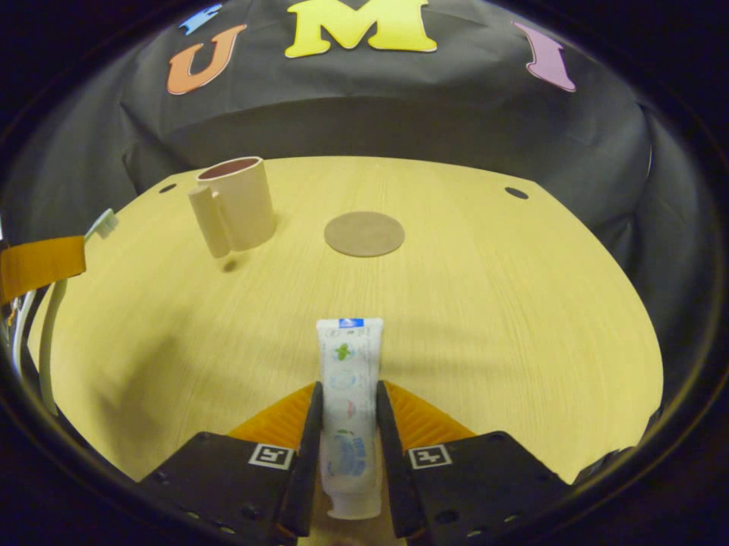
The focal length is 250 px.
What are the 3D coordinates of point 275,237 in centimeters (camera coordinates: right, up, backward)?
(-11.0, 5.2, -29.7)

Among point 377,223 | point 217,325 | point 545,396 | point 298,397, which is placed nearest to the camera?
point 298,397

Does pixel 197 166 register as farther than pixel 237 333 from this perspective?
Yes

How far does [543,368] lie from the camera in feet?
0.526

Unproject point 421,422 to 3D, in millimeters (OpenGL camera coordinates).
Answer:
(27, -74, -90)

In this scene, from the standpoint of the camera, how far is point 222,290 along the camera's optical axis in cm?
22.7

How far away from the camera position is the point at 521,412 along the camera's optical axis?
0.134 m

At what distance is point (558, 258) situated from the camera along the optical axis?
10.91 inches

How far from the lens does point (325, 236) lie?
0.295m

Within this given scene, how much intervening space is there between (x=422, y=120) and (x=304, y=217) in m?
0.434

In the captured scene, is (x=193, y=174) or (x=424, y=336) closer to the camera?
(x=424, y=336)

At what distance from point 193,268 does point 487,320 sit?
0.329 m

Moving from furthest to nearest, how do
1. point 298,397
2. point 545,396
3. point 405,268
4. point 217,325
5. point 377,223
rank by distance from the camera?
point 377,223 → point 405,268 → point 217,325 → point 545,396 → point 298,397

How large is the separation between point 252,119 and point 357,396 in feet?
2.417

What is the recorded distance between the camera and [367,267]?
254 millimetres

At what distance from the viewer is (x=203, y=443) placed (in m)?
0.053

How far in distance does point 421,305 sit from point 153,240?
17.13 inches

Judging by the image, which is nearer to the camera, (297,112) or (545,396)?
(545,396)

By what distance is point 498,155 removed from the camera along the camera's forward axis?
521 millimetres

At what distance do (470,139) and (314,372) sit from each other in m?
0.654

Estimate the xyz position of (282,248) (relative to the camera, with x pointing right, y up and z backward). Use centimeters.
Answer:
(-9.4, 3.4, -27.9)

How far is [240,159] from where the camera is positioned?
0.266m

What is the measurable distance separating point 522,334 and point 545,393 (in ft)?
0.220
